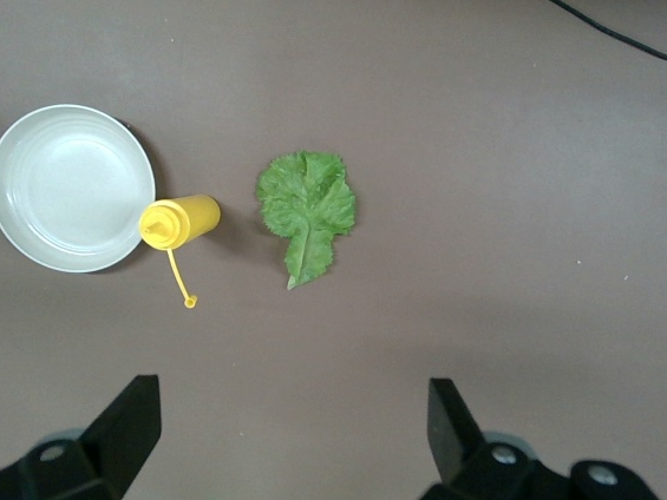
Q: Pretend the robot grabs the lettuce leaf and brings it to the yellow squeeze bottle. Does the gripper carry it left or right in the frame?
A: Left.
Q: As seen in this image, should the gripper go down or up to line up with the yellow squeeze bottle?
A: Up.
